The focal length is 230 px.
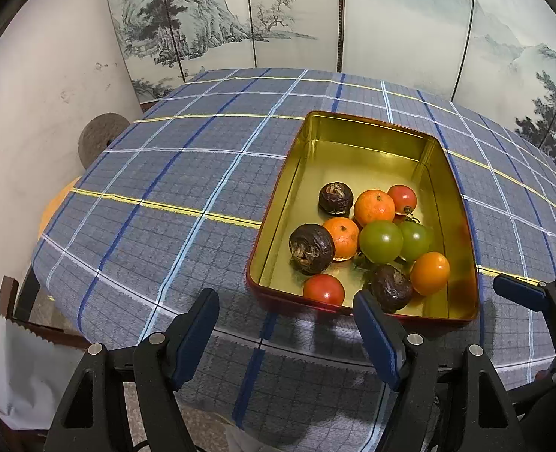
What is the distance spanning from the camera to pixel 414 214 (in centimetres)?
22.2

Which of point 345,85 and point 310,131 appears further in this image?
point 345,85

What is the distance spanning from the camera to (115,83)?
3.601 ft

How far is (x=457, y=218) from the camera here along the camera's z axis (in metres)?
0.172

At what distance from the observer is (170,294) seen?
0.618ft

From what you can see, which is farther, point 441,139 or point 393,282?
point 441,139

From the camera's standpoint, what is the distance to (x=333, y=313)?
0.134 meters

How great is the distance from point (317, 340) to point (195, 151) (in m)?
0.292

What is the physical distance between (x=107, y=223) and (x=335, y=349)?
1.000 ft

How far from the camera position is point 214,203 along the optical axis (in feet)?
0.818

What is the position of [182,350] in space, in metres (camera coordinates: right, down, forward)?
(-0.033, 0.043, 0.067)

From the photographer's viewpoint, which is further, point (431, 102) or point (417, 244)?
point (431, 102)

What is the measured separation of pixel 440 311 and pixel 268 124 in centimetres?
33.8

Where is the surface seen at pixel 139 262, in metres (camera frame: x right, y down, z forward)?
(-0.147, 0.038, 0.210)

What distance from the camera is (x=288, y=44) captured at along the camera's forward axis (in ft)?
2.596

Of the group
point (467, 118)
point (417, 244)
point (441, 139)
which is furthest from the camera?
point (467, 118)

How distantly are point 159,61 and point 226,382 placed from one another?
5.359 feet

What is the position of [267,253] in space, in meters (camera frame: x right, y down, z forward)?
(-0.009, 0.023, 0.192)

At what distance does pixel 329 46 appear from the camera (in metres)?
0.696

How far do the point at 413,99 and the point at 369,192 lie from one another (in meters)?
0.414

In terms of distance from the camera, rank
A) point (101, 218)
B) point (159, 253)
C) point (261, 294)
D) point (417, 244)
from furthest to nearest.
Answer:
point (101, 218) → point (159, 253) → point (417, 244) → point (261, 294)

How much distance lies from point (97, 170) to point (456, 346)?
1.892 feet

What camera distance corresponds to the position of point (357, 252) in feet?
0.604
